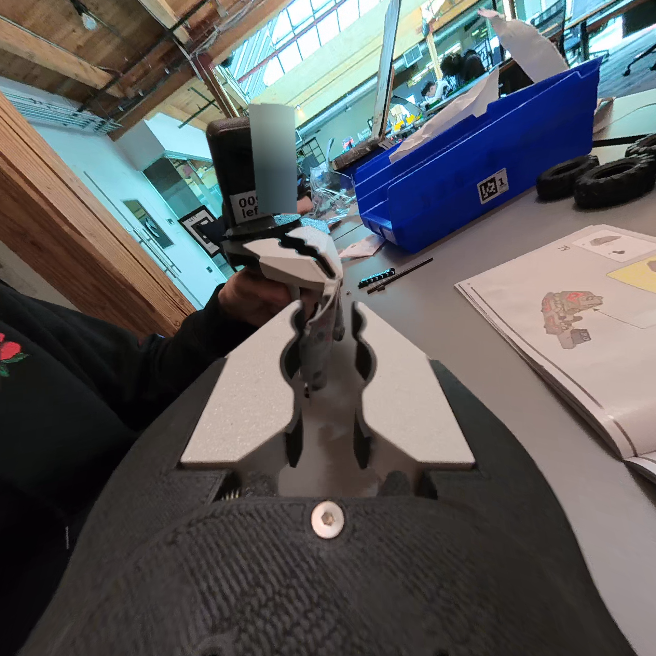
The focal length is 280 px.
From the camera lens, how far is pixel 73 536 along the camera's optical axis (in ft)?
0.66

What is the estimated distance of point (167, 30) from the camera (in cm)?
353.5

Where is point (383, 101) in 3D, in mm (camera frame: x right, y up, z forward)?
(220, 898, 1091)

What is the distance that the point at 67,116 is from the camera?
3332 millimetres

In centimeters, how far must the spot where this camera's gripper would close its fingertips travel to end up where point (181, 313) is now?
83.8

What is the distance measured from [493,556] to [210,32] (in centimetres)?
556.2

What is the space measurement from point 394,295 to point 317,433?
7.72 inches

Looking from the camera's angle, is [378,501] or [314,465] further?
[314,465]

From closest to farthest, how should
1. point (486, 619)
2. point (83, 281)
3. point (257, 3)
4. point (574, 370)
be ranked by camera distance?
point (486, 619) < point (574, 370) < point (83, 281) < point (257, 3)

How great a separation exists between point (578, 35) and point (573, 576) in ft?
21.58

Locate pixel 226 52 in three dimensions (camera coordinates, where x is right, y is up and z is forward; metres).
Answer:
(-1.449, 3.940, 3.936)

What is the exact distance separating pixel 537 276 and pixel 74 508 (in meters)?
0.42

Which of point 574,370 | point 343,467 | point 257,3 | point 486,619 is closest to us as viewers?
point 486,619

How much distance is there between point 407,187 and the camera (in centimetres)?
35.4

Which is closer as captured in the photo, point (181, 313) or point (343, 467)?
point (343, 467)

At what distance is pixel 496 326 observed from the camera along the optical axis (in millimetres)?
216

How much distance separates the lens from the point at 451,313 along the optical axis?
0.26 meters

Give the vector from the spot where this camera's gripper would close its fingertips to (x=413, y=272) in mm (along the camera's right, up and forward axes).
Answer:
(113, 58, 210)

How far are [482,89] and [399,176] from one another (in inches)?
7.40

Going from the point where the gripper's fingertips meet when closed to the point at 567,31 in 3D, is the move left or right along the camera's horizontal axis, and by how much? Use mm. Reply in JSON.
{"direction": "right", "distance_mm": 3295}

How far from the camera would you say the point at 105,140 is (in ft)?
13.00

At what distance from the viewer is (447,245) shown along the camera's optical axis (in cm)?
37.4

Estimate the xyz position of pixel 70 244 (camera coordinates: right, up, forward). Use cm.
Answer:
(-62.2, 20.3, 66.4)

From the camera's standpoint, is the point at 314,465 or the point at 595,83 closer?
the point at 314,465

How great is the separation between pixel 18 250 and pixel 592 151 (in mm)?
1143

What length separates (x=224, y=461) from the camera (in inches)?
2.48

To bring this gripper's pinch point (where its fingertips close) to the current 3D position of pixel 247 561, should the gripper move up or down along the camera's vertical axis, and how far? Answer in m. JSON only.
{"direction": "down", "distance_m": 0.052}
